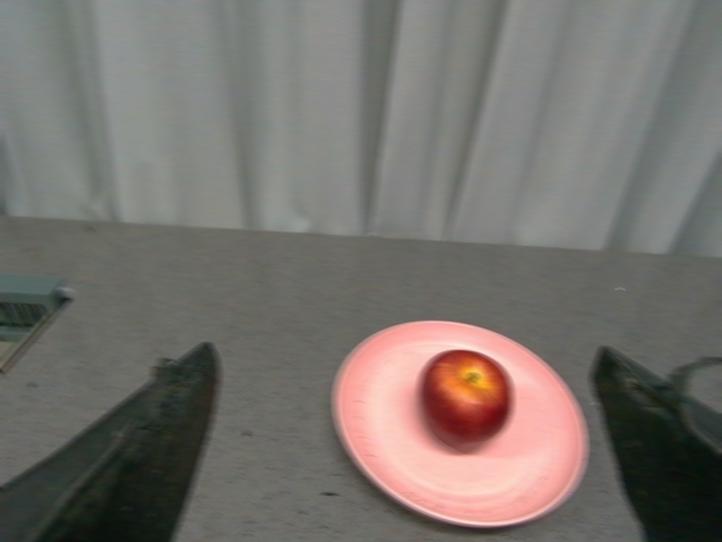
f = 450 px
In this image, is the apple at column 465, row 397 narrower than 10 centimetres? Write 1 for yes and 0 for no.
1

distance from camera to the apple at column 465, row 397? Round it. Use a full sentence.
The apple at column 465, row 397 is at a depth of 36 centimetres.

